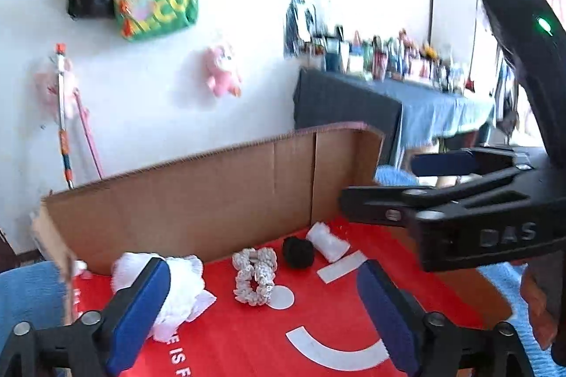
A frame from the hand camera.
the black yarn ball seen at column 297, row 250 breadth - 3.6 cm.
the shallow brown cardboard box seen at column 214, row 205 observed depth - 27.4 cm.
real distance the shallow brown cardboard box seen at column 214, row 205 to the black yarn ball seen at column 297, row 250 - 10.6 cm.
